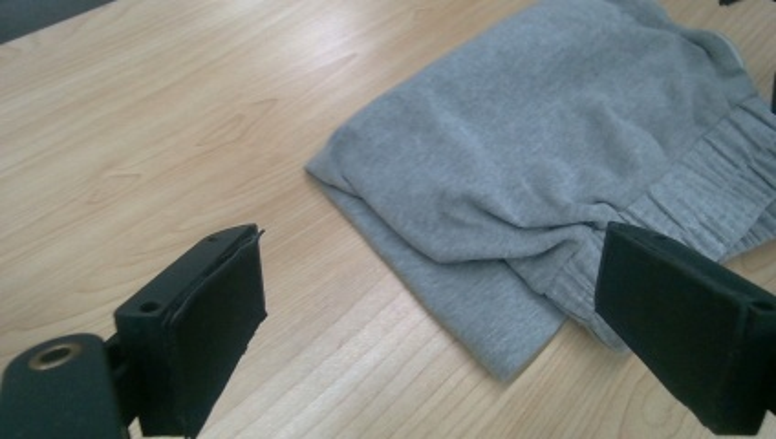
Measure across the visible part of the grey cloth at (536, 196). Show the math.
Actual size ≈ 22.3 cm
Edge pixels: (412, 290), (731, 50)
Size in pixels = √((731 - 412)² + (290 - 50)²) = 399 px
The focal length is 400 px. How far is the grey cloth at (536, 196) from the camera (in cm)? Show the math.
Depth = focal length · actual size / size in pixels = 400 · 22.3 / 399 = 22.4 cm
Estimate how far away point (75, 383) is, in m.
0.053
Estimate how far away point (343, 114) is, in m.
0.268
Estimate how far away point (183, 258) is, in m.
0.079
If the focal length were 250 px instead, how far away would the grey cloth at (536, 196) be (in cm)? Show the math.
Depth = focal length · actual size / size in pixels = 250 · 22.3 / 399 = 14.0 cm
